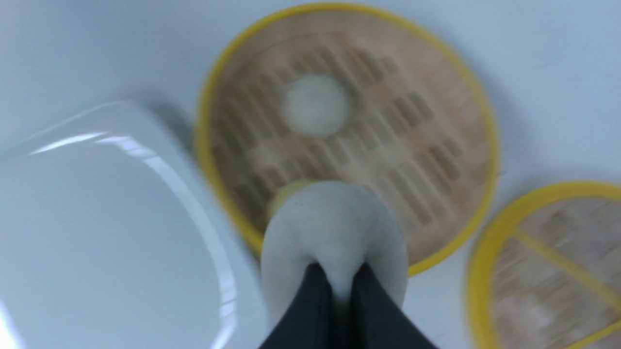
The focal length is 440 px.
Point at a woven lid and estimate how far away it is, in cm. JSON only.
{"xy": [550, 307], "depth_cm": 33.4}
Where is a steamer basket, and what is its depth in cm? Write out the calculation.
Location: (413, 149)
Endpoints: (198, 116), (497, 154)
Size in pixels = √((497 - 198)² + (154 - 116)²) = 301 px
Real size ≈ 23.0 cm
Distance = focal length × real size / size in pixels = 440 × 23.0 / 301 = 33.6 cm
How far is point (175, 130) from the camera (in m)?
0.384
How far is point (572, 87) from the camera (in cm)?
42.5
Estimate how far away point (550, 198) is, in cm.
37.0
